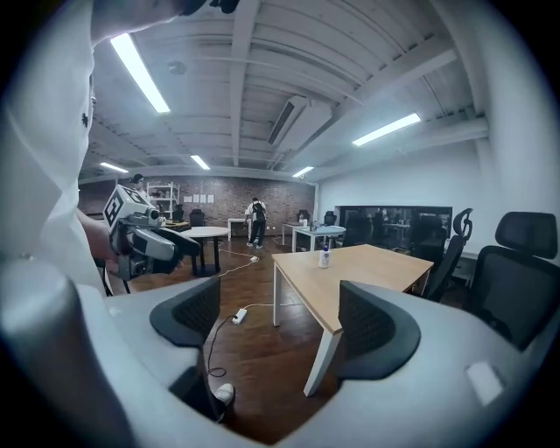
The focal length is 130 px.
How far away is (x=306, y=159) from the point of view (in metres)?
3.511

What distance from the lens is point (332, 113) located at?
5.243 feet

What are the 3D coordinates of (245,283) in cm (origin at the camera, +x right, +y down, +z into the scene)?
(-48.9, 87.0, 173.2)

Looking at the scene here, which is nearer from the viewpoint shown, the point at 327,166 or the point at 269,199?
the point at 327,166

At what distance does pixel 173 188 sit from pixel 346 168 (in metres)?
4.979

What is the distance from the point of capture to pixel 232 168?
12.079ft

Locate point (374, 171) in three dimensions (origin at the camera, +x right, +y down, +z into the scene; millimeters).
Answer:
(2117, -1118, 2509)

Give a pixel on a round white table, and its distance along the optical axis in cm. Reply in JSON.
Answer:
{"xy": [205, 233], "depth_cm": 178.7}

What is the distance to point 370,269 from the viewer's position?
2.350 feet

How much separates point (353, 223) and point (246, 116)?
8.339 ft

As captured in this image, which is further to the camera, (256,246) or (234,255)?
(256,246)

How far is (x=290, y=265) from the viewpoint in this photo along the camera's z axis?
820 mm

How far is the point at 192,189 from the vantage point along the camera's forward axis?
379.1 centimetres

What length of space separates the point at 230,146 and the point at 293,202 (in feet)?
9.056

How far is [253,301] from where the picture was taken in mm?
1350

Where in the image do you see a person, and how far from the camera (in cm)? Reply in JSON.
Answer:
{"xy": [256, 219], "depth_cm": 339.5}

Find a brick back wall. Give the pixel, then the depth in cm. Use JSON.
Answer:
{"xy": [227, 193], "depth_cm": 412.0}

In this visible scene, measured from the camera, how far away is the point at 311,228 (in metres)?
2.186

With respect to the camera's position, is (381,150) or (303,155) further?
(303,155)

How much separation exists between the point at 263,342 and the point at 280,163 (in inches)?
157.53
